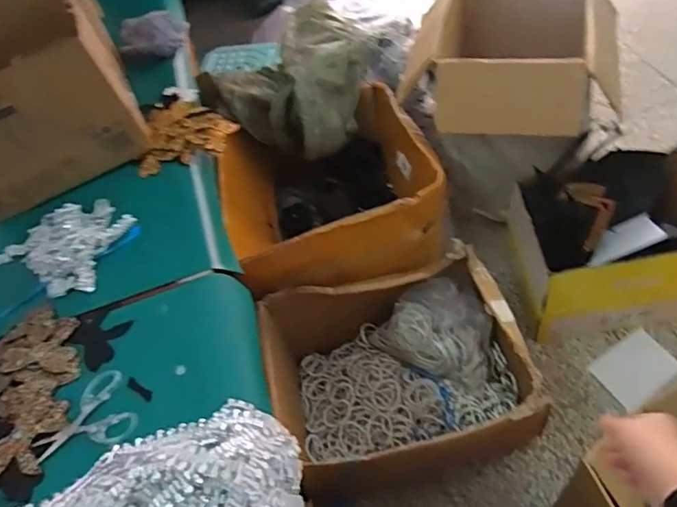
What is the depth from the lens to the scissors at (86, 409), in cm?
64.8
